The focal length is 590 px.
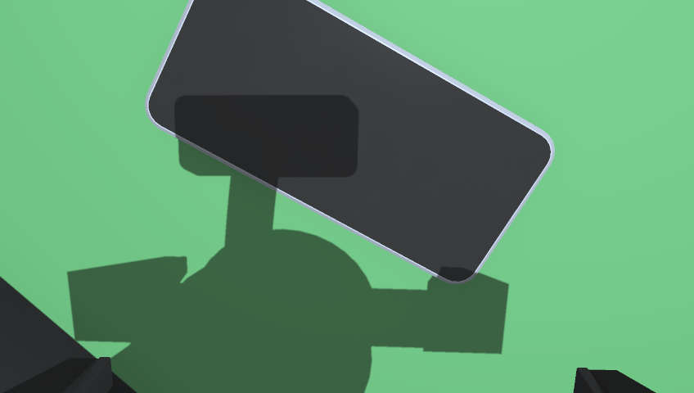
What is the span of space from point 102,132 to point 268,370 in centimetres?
12.3

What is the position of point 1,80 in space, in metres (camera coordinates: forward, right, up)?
(0.232, -0.135, 0.045)

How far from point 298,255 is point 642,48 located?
0.15 meters

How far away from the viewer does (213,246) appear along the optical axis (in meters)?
0.25

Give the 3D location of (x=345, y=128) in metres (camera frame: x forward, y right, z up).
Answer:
(0.224, 0.000, 0.026)

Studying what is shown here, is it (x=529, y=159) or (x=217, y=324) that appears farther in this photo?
(x=217, y=324)

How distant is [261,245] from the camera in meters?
0.25

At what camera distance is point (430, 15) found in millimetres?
219

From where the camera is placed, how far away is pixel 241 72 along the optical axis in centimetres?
21.9

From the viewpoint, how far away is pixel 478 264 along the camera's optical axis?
0.24 metres

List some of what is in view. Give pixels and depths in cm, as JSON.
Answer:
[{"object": "phone", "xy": [349, 128], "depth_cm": 22.4}]

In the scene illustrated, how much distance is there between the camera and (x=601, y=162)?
23.2cm

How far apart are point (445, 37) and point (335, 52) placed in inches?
1.64

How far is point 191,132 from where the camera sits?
0.23 meters

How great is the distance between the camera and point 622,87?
8.81 inches

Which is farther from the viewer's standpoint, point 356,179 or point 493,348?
point 493,348

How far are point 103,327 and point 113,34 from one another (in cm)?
12.5

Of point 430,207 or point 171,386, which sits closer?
point 430,207
